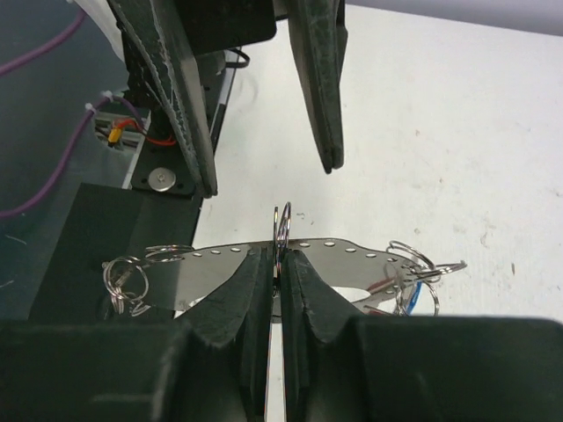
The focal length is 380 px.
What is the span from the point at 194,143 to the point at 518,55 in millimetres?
616

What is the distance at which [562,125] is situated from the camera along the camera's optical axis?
504mm

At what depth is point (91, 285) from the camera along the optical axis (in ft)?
1.21

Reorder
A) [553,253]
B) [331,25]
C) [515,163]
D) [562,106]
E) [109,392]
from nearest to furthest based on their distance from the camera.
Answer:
1. [109,392]
2. [331,25]
3. [553,253]
4. [515,163]
5. [562,106]

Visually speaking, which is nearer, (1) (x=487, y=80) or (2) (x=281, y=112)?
(2) (x=281, y=112)

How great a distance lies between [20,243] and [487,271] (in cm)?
49.0

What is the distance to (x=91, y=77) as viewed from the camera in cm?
48.2

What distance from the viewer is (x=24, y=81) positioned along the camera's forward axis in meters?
0.47

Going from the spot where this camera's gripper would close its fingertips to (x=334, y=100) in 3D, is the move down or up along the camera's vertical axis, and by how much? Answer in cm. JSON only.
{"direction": "up", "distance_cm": 5.2}

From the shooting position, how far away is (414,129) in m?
0.48

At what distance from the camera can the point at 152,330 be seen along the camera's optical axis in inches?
1.34

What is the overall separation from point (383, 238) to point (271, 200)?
130 millimetres

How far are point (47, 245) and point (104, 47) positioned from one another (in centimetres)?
27.8

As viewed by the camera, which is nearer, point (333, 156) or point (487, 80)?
point (333, 156)

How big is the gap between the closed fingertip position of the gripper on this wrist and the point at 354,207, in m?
0.29

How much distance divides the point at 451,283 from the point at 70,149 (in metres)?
0.45

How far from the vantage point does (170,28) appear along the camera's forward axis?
11.5 cm

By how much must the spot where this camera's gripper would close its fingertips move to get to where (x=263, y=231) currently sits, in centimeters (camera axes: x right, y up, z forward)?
(-1.7, -0.4, 26.1)

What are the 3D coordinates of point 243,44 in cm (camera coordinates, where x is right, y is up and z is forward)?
(-1.7, 7.3, 16.7)

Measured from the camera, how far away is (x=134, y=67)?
1.159 ft

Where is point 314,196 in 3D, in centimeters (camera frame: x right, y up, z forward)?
(3.7, 1.7, 43.4)

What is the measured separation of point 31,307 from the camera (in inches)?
14.19

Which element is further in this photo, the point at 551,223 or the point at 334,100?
the point at 551,223

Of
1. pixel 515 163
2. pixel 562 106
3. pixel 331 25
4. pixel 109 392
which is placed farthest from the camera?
pixel 562 106

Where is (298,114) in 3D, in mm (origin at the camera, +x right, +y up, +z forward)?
(22, 122, 482)

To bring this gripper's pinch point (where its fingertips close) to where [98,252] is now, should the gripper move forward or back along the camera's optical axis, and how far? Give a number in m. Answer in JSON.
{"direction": "forward", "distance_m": 0.234}

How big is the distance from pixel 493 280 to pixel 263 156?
0.29 metres
